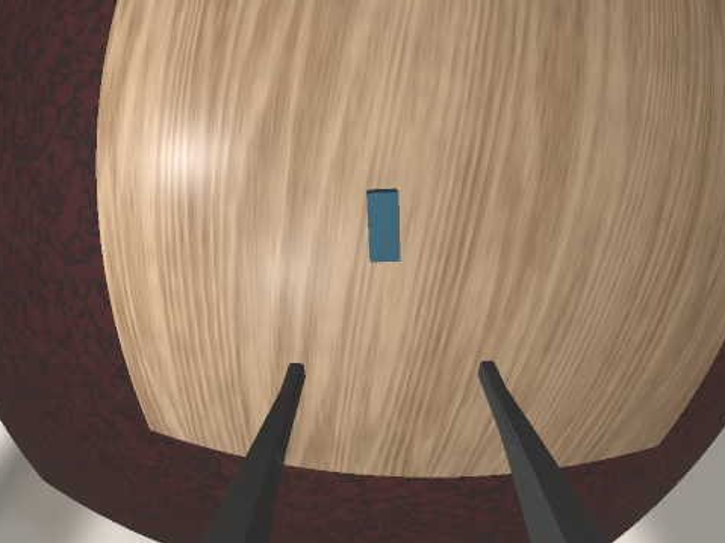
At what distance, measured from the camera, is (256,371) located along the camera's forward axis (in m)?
0.41

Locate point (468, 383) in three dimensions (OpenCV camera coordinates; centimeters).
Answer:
(14.0, 15.0, 40.8)

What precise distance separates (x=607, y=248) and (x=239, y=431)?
0.59 meters

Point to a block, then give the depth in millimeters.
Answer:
(383,224), 305 millimeters

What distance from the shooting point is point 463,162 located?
305 mm

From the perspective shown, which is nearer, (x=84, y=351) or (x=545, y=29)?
(x=545, y=29)

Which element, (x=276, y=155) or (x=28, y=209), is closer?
(x=276, y=155)

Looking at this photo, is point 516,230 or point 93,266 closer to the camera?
point 516,230

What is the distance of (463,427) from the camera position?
44.1 cm

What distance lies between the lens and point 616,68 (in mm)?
249

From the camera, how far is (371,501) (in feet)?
5.98

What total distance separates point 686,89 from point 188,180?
64.8 cm

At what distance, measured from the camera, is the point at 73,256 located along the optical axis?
4.011 ft

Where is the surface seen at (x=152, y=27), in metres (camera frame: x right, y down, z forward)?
(-0.242, -0.274, 0.248)

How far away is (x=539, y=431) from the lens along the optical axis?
0.45 metres

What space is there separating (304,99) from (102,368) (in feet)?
6.74

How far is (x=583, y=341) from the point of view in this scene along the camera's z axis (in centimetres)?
38.2

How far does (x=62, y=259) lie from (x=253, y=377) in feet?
5.44
